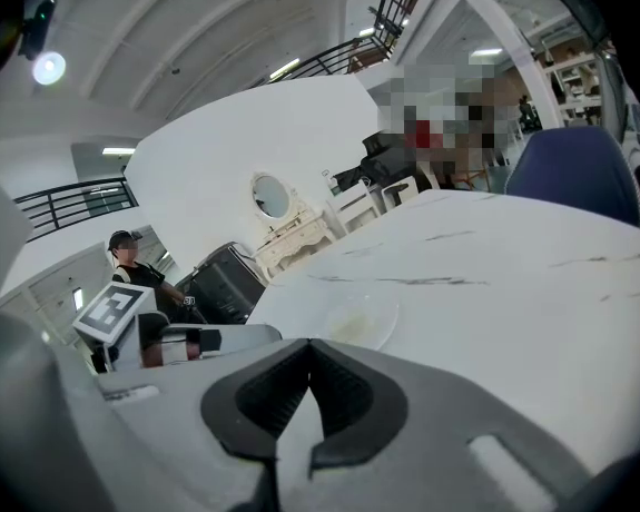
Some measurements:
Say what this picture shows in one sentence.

It shows a wide-angle view from a gripper over a white marble-patterned table with a clear plate on it, in a spacious furnished interior.

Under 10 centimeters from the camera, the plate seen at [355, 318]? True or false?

False

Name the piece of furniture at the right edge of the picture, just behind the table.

It is a dark blue chair.

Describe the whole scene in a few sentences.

A gripper with black fingertips reaches over a white marble-patterned table in a large indoor space with a curved ceiling. Behind the table are a white wall, an ornate white vanity with an oval mirror, and some chairs. A person in a dark cap stands on the left, and part of the background is pixelated.

